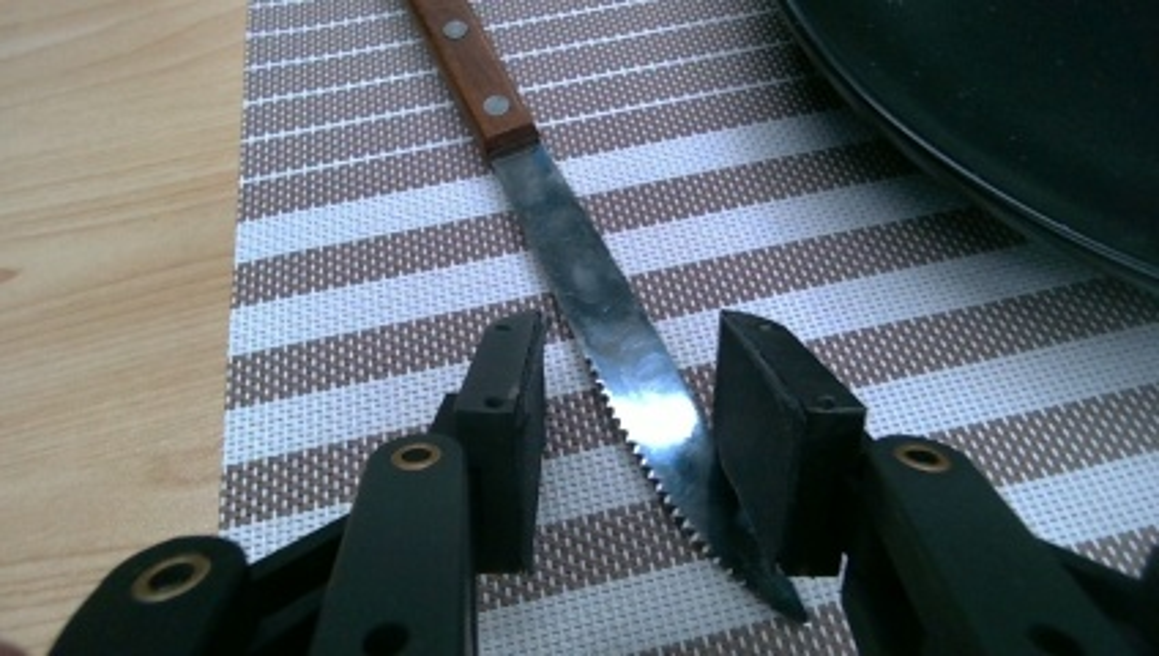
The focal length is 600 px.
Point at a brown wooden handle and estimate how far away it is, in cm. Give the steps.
Location: (479, 83)
Endpoints: (448, 83), (497, 58)
Span in the image = √((497 - 448)² + (83 - 58)²) = 55 px
Physical span ≈ 1.3 cm
Depth = focal length × physical span / span in the image = 600 × 1.3 / 55 = 14.2 cm
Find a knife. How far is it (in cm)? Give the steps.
Location: (646, 389)
Endpoints: (571, 329), (634, 295)
Span in the image = √((634 - 571)² + (329 - 295)²) = 72 px
Physical span ≈ 1.4 cm
Depth = focal length × physical span / span in the image = 600 × 1.4 / 72 = 11.7 cm
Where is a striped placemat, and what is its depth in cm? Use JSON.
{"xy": [766, 214], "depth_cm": 13.1}
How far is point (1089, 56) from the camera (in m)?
0.140
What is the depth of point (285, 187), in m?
0.139
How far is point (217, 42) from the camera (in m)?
0.163
